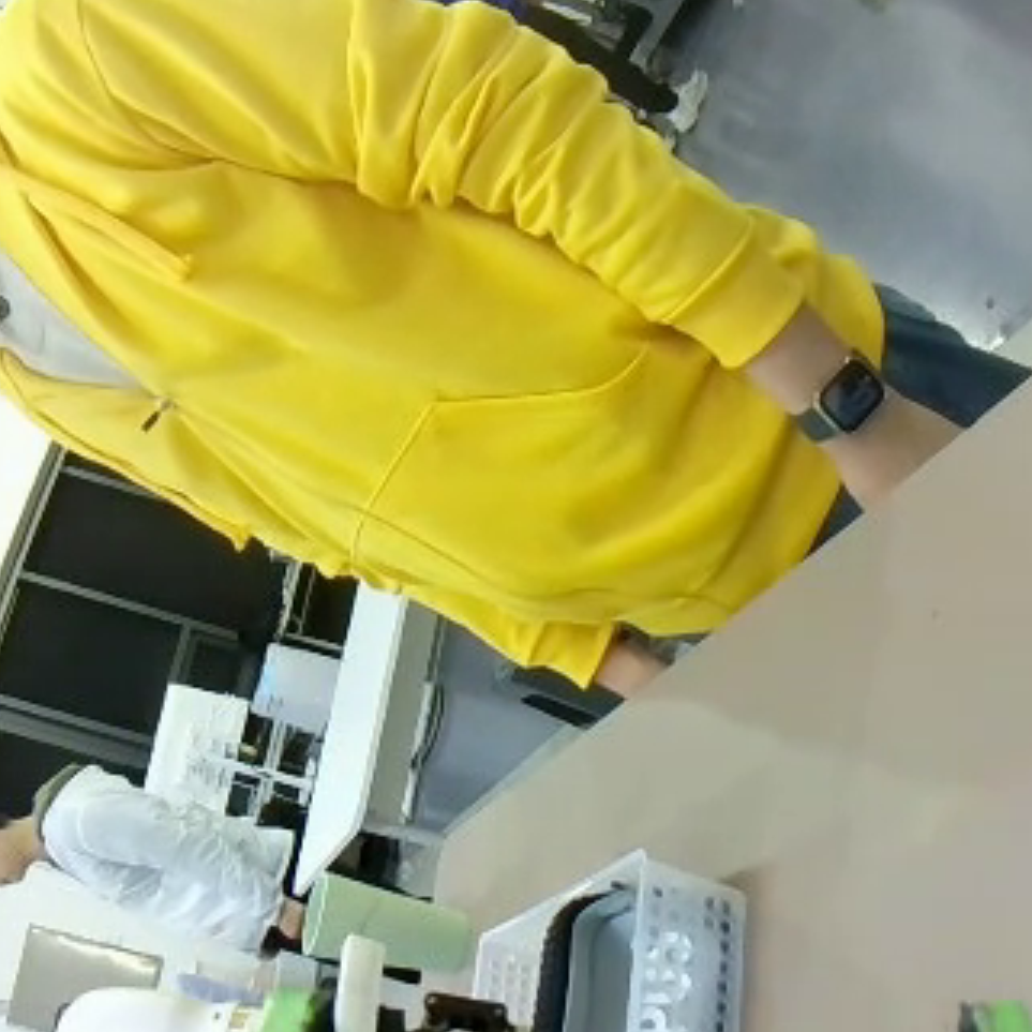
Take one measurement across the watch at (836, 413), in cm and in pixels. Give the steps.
Physical size ~ 5.7 cm
Endpoints: (814, 439), (873, 371)
Apparent size = sqrt((873 - 814)**2 + (439 - 371)**2) = 90 px
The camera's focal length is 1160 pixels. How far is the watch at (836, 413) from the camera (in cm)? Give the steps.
Depth = focal length * physical size / apparent size = 1160 * 5.7 / 90 = 73.5 cm
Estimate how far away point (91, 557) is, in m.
5.56
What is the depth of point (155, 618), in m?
5.65
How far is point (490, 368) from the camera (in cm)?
72.3
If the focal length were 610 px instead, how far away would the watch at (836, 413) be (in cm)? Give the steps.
Depth = focal length * physical size / apparent size = 610 * 5.7 / 90 = 38.6 cm
